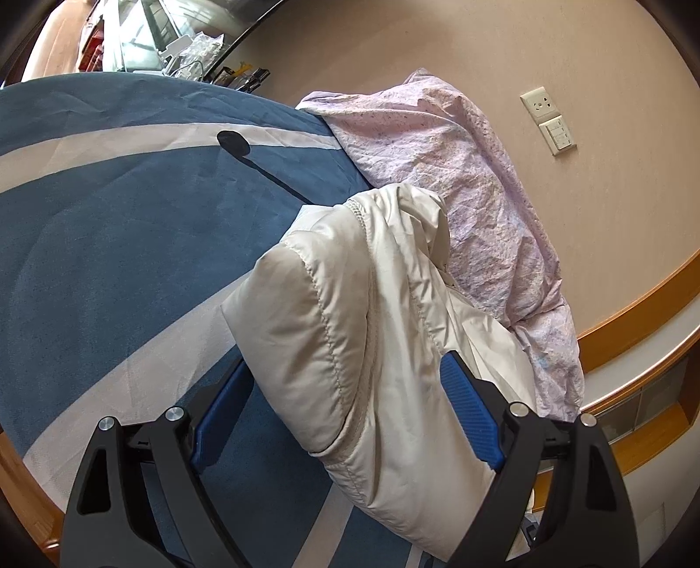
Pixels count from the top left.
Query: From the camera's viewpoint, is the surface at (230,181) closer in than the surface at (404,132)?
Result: Yes
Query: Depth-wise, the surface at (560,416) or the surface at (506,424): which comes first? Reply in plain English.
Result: The surface at (506,424) is closest.
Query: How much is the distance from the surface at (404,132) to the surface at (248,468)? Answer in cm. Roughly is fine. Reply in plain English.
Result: 51 centimetres or so.
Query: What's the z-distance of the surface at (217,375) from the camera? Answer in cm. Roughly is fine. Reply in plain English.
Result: 11 centimetres.
